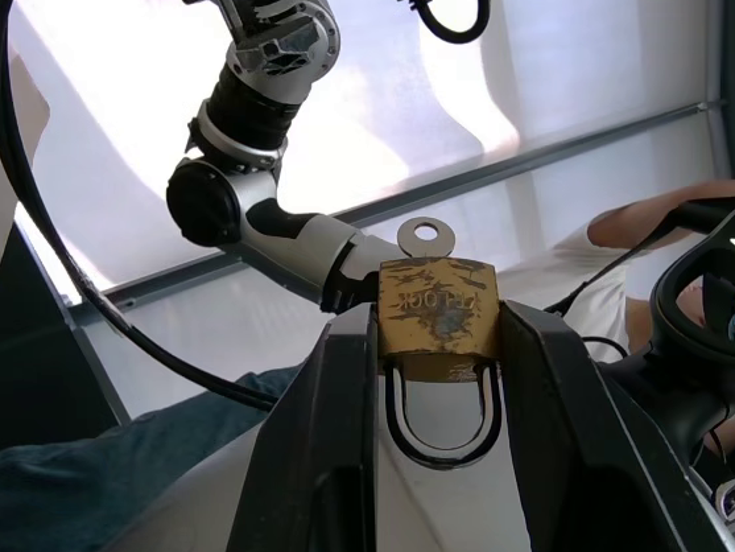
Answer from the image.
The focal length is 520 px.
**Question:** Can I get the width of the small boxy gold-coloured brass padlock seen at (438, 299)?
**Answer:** It measures about 2.4cm.

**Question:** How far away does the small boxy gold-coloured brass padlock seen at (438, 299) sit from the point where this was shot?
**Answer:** Maybe 10.4cm.

